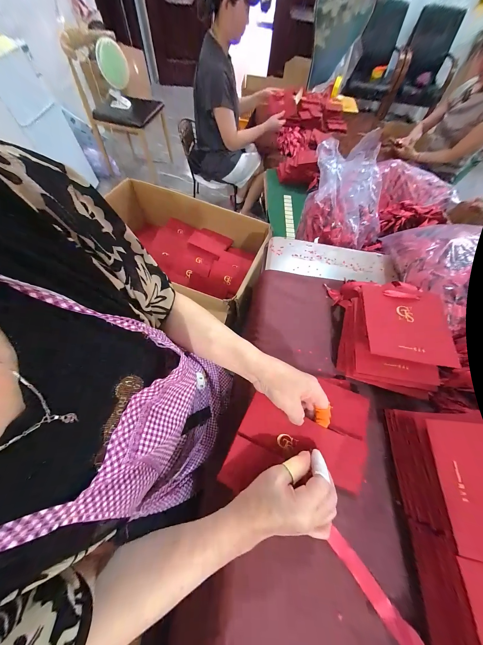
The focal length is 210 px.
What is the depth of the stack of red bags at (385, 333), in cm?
38.7
